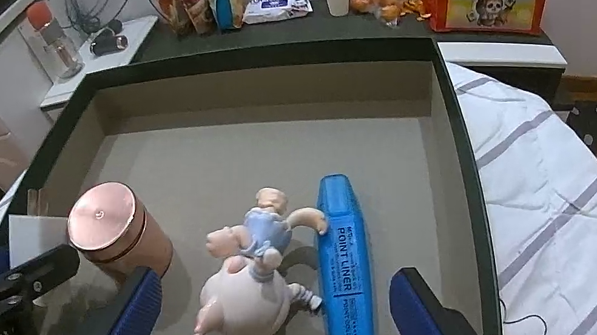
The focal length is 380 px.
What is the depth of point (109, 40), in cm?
100.4
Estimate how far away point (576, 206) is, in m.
0.184
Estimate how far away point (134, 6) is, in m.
1.100
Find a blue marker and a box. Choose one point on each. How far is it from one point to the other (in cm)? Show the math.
Blue marker: pixel (342, 249), depth ~ 19.1 cm
Box: pixel (474, 3), depth ~ 76.1 cm
Gap across the image ~ 65.9 cm
Depth gap = 76.1 - 19.1 = 57.0 cm
Straight-line distance = sqrt(gap across the image**2 + depth gap**2) = sqrt(65.9**2 + 57.0**2) = 87.1 cm
